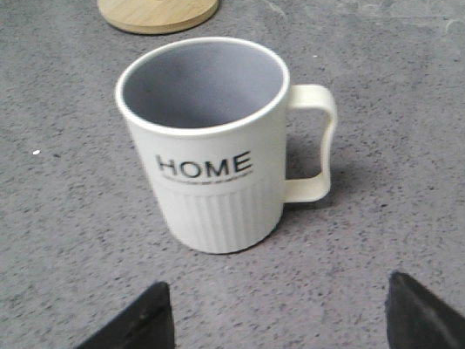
If this photo were rotated 90 degrees counterclockwise, would the cup be above or below the thin squarish handle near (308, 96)?
[a] below [b] above
Answer:
a
Pick the item nearer the photo's right edge: the thin squarish handle or the cup?
[a] the thin squarish handle [b] the cup
Answer:
a
